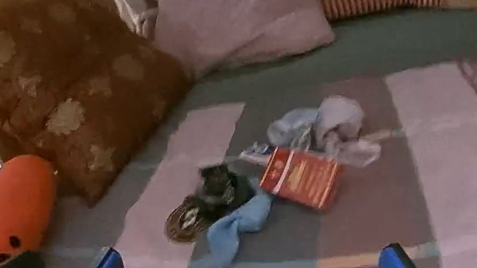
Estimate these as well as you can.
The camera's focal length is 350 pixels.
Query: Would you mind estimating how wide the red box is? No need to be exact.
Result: 6 centimetres.
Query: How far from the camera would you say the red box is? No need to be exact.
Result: 41 centimetres.
